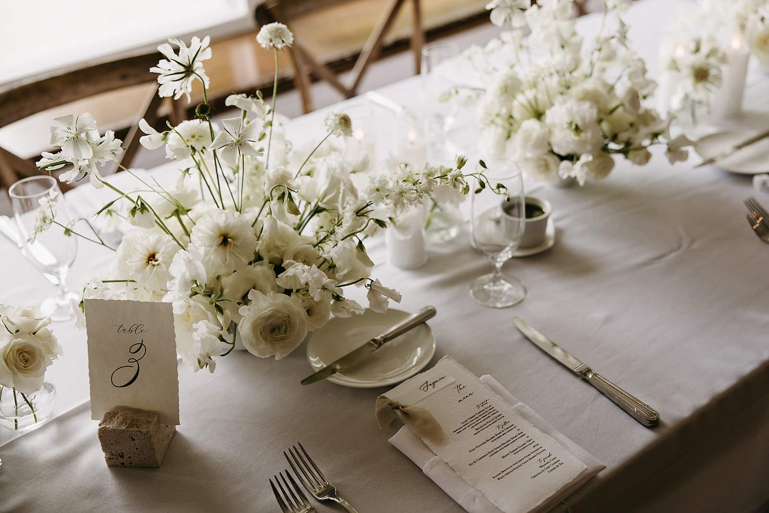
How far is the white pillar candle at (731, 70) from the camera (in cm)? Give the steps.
Edge pixels: (737, 32), (725, 117)
Real size across the view ≈ 22.5 cm
Apparent size = √((737 - 725)² + (117 - 32)²) = 86 px
Focal length ≈ 640 px
Distance from the camera = focal length × real size / apparent size = 640 × 22.5 / 86 = 167.4 cm
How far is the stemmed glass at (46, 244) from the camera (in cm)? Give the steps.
Edge pixels: (23, 178), (68, 320)
Real size across the view ≈ 25.3 cm
Apparent size = √((68 - 23)² + (320 - 178)²) = 149 px
Distance from the camera = focal length × real size / apparent size = 640 × 25.3 / 149 = 108.7 cm
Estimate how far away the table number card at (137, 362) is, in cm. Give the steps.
Edge pixels: (161, 302), (161, 423)
Real size across the view ≈ 16.7 cm
Apparent size = 423 - 302 = 121 px
Distance from the camera = focal length × real size / apparent size = 640 × 16.7 / 121 = 88.3 cm
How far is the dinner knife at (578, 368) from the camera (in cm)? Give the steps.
Edge pixels: (517, 327), (657, 423)
Real size across the view ≈ 25.2 cm
Apparent size = √((657 - 517)² + (423 - 327)²) = 170 px
Distance from the camera = focal length × real size / apparent size = 640 × 25.2 / 170 = 94.9 cm
